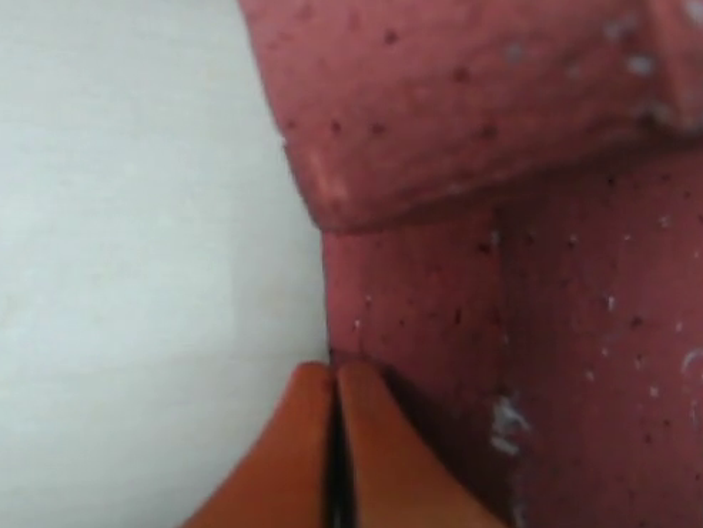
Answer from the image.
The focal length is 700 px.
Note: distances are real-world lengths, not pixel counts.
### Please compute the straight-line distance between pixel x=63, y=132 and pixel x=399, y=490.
My estimate is 89 millimeters.

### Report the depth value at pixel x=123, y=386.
Approximately 129 millimeters.

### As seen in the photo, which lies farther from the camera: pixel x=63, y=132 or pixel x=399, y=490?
It would be pixel x=63, y=132.

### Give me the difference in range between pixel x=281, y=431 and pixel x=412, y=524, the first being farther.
Roughly 20 millimeters.

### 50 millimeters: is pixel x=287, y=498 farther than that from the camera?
yes

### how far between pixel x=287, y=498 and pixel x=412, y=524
Around 14 millimeters.

